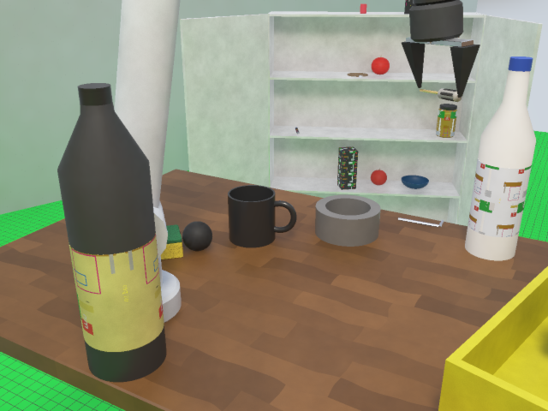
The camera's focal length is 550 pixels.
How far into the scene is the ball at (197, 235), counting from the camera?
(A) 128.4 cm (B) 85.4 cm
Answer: B
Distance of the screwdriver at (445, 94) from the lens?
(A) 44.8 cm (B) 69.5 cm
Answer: B
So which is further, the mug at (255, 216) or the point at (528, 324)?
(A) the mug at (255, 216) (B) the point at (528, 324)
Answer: A
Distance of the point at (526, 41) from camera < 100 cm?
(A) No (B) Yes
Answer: A
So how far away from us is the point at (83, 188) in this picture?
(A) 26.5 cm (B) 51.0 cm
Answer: B
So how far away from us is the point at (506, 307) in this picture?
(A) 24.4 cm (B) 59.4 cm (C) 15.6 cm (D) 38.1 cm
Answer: B
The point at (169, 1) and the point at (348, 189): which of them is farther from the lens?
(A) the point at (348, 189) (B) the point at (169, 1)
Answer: A
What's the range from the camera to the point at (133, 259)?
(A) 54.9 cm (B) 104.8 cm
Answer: A
